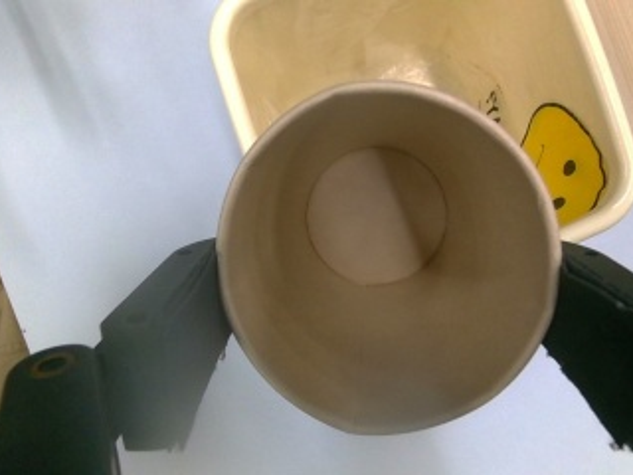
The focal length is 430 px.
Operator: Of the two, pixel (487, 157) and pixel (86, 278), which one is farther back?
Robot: Pixel (86, 278)
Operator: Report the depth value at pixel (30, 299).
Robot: 0.349 meters
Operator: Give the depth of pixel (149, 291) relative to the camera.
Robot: 0.074 meters
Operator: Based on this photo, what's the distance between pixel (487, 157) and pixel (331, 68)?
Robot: 0.231 meters
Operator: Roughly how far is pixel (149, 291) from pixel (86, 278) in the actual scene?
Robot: 0.312 meters
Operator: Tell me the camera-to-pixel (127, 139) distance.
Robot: 0.341 meters
